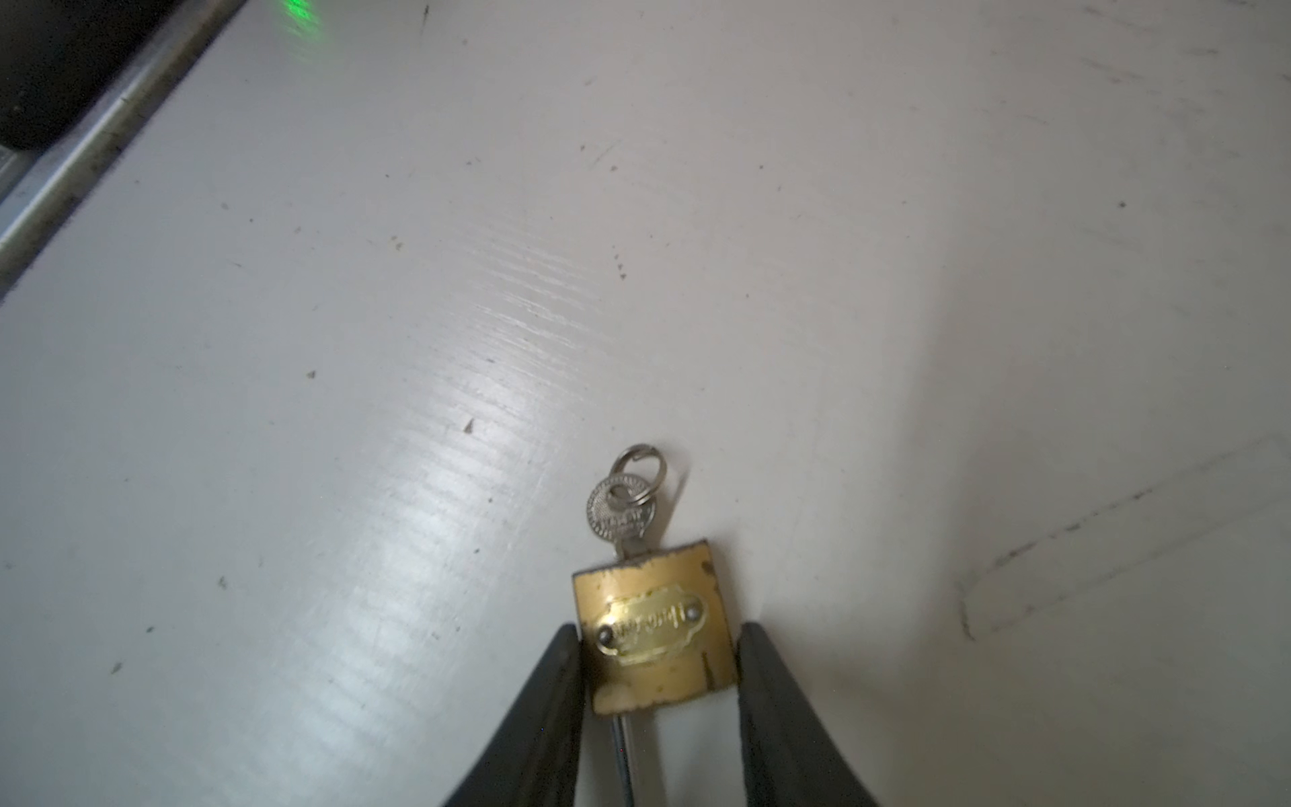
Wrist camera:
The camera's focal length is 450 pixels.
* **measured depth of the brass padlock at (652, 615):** 9.1 centimeters
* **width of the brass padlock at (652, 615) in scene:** 2.9 centimeters
